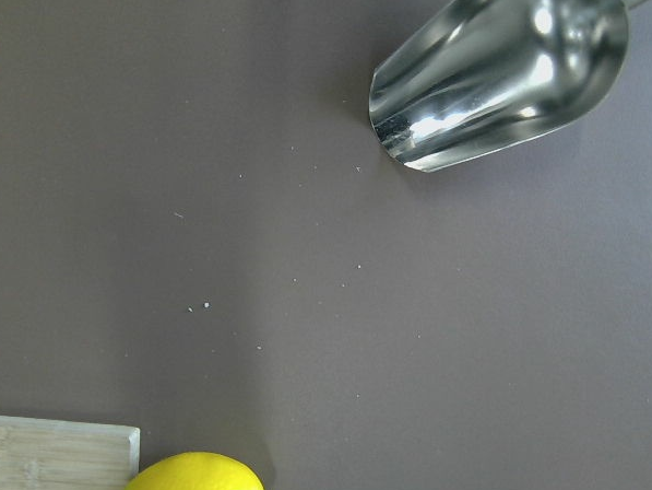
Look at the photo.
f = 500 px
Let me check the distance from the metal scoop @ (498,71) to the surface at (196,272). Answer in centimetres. Roughly 22.5 cm
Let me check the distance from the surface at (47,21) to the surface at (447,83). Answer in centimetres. Roughly 25.0 cm
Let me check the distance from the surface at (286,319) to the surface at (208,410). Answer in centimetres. Roughly 8.1 cm
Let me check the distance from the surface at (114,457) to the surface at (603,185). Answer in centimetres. Roughly 36.7 cm
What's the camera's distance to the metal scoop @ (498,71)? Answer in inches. Roughly 11.7 in
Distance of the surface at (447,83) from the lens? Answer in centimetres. Roughly 30.0 cm
